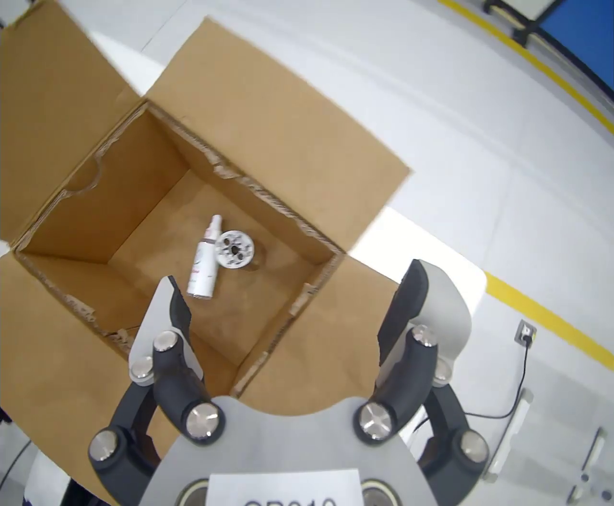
> From the camera, how far is the spot at pixel (385, 197)?
[A] 27 centimeters
[B] 49 centimeters
[C] 15 centimeters
[A]
> Calculate the distance from the spot at pixel (66, 409) to the spot at pixel (362, 77).
[A] 154 centimeters
[B] 254 centimeters
[A]
> Please determine whether the spot at pixel (66, 409) is closer to the camera than the spot at pixel (469, 301).
[A] Yes
[B] No
[A]
> Depth-wise, which is further back, the spot at pixel (141, 42) or the spot at pixel (316, 362)?
[A] the spot at pixel (316, 362)
[B] the spot at pixel (141, 42)
[B]
